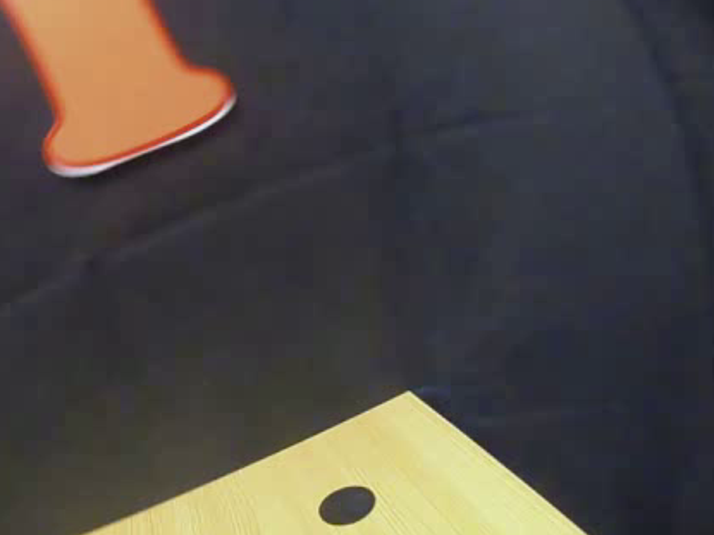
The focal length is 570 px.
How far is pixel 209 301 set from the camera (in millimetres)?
512

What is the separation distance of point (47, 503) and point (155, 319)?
0.902ft

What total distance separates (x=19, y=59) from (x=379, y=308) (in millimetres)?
433

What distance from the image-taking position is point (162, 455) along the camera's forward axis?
0.520 m

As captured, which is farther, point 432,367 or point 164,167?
point 432,367

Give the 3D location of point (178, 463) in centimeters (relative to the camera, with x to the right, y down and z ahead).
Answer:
(-18.8, 23.5, 52.7)

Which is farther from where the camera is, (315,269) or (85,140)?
(315,269)

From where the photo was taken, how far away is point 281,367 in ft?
1.802

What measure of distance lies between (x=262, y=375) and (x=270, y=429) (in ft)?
0.235

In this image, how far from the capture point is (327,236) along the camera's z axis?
53.9 centimetres

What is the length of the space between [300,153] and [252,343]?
21.5cm

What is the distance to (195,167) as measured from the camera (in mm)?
472

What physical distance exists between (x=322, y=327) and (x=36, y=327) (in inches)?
11.21

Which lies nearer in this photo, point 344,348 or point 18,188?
point 18,188

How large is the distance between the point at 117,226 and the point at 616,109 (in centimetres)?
43.9

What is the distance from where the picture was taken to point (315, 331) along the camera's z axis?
55.4 cm

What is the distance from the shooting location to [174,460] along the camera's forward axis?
52.6 centimetres

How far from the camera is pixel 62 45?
0.377m

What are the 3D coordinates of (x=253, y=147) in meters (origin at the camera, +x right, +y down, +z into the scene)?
(-0.086, -0.126, 0.487)

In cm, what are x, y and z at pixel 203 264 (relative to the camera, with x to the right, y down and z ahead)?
(-14.1, -0.6, 50.4)

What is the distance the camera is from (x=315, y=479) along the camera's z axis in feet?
1.607
